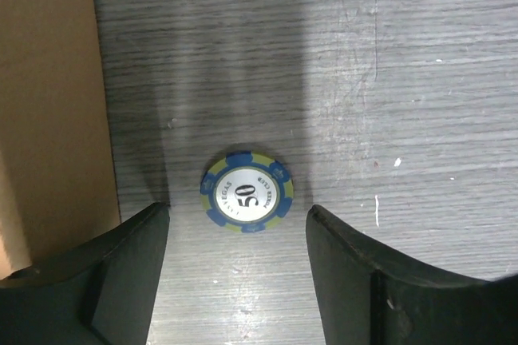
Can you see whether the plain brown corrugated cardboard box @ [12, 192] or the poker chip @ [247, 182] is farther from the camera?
The poker chip.
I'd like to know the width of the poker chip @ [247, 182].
3.9cm.
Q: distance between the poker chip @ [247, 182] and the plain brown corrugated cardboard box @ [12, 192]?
8.4cm.
